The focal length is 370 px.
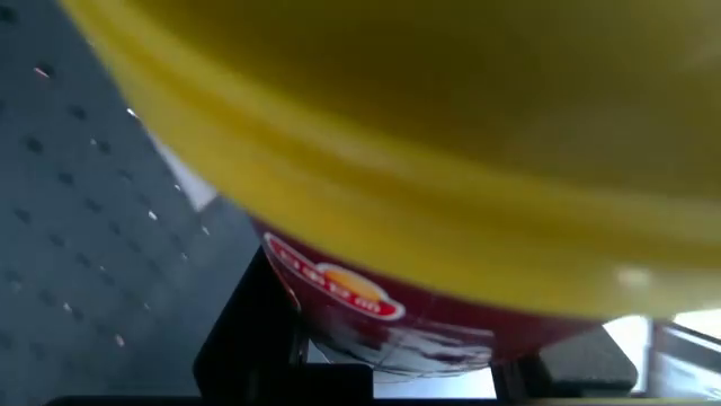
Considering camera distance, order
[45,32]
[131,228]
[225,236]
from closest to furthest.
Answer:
[45,32], [131,228], [225,236]

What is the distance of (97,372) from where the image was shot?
0.25 metres

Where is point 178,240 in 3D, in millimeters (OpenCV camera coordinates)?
(-138, 26, 286)

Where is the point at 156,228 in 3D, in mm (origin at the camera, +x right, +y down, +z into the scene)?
(-141, 15, 260)

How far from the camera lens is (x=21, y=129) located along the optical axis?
16.2 centimetres

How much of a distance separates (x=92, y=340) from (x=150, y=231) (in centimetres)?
7.6

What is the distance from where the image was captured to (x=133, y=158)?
222 millimetres

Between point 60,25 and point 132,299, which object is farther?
point 132,299

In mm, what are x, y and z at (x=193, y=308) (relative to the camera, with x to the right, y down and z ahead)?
(-135, 82, 304)

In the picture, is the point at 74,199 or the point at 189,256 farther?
the point at 189,256

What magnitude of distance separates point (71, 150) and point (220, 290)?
0.539 ft

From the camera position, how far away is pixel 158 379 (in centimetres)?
27.1

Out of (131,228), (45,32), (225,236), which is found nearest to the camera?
(45,32)

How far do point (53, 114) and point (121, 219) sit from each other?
7.7 centimetres

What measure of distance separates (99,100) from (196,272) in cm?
17.0

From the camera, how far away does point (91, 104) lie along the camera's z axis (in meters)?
0.19

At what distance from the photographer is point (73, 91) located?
0.18 metres

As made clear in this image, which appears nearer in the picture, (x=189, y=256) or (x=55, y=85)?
(x=55, y=85)

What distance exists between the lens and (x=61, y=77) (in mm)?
170

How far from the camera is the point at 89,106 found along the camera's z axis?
18.6 cm

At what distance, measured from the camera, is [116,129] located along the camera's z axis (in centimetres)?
20.4

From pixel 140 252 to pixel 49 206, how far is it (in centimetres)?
7.6
